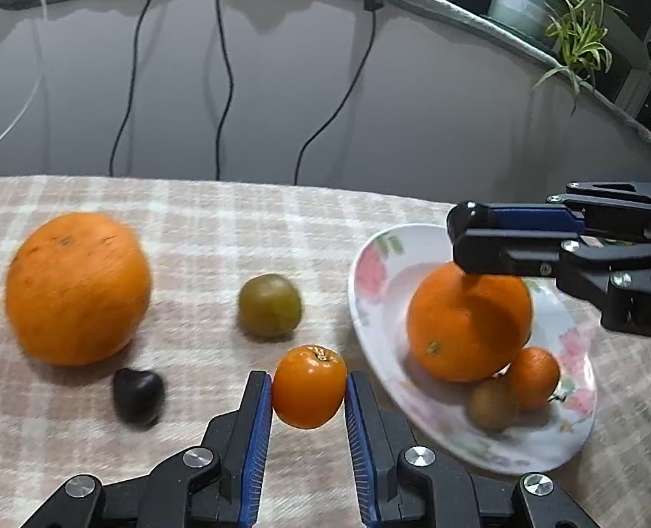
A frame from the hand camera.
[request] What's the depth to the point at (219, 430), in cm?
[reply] roughly 8.9 cm
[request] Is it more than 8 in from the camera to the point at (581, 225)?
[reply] no
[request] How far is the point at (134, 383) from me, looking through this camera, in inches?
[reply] roughly 5.6 in
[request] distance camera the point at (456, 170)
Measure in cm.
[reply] roughly 58.7 cm
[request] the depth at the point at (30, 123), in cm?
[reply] roughly 34.6 cm
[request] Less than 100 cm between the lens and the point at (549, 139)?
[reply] yes
